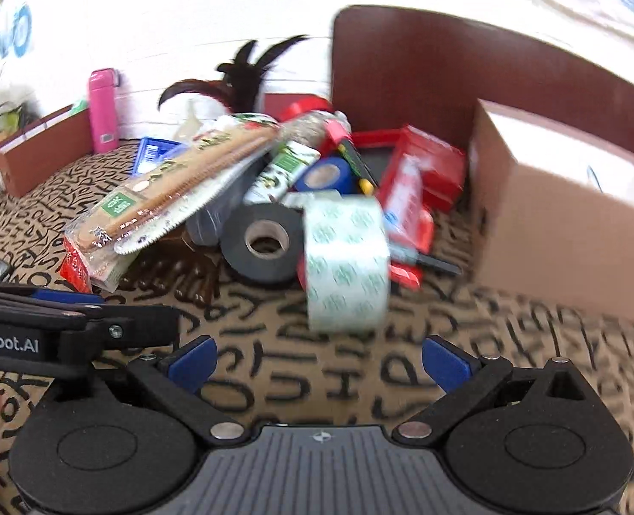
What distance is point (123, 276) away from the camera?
9.70 inches

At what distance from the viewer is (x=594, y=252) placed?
183 mm

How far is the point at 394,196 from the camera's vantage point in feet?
0.940

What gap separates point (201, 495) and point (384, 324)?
196mm

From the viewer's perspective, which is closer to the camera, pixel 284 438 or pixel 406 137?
pixel 284 438

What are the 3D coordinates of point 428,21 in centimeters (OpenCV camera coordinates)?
(15.3, -32.9, 33.4)

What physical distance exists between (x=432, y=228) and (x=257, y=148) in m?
0.188

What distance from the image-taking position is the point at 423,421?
0.060 meters

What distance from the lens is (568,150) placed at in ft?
1.121

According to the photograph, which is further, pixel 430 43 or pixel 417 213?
pixel 430 43

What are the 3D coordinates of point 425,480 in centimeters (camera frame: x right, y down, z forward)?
(1.8, 3.7, 4.2)

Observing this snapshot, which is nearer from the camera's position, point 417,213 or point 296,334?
point 296,334

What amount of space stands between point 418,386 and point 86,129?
0.787 meters

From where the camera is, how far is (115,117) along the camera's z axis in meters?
0.574

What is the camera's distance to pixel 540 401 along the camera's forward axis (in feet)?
0.184

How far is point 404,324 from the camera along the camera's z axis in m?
0.222

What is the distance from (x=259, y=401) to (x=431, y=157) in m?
0.316
